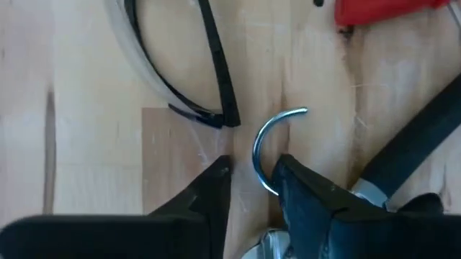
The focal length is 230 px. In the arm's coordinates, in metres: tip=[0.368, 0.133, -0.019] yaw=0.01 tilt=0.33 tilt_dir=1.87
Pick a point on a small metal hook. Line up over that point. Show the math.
Small metal hook: pixel (257, 150)
Going straight down, the gripper lands at: (252, 167)
Error right in the picture ≈ 0.002 m
Error up in the picture ≈ 0.010 m
Picture right, in the arm's axes = (cos(yaw), sin(yaw)) = (cos(0.01), sin(0.01)) = (1.000, 0.010)
Picture up, in the arm's axes = (-sin(yaw), cos(yaw)) = (-0.010, 1.000)
Move = error right * picture right + error up * picture up = 0.002 * (1.000, 0.010) + 0.010 * (-0.010, 1.000) = (0.002, 0.010) m
Goal = tip + move = (0.368, 0.133) + (0.002, 0.010) = (0.370, 0.143) m
Distance to move = sqrt(0.002^2 + 0.010^2) = 0.010 m
Lined up before the move (within 0.02 m)? 0.010 < 0.02, so yes
